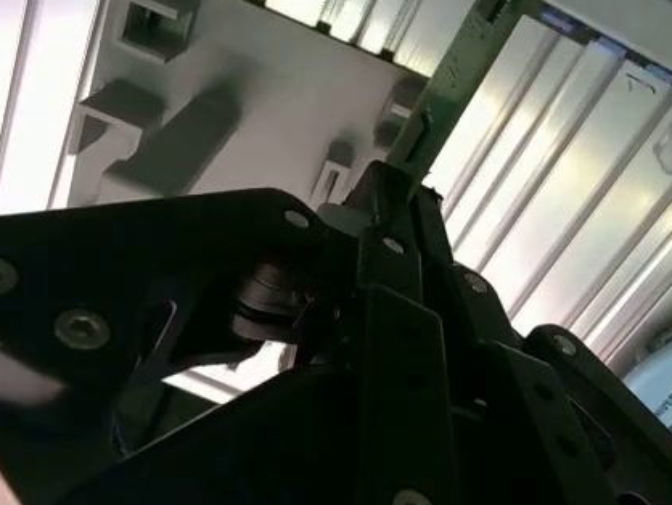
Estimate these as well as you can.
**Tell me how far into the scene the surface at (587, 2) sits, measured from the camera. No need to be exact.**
187 mm.

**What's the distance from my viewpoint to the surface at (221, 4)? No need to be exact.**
356 mm.

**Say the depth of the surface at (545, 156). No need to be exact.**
388 mm.

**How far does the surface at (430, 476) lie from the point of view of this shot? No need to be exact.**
68 mm.

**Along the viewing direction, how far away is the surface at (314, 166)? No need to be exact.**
400 mm.

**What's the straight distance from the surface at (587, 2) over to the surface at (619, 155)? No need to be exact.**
220 mm.

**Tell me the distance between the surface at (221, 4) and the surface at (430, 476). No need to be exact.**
340 mm.

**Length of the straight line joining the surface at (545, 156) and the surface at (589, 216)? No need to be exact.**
52 mm.

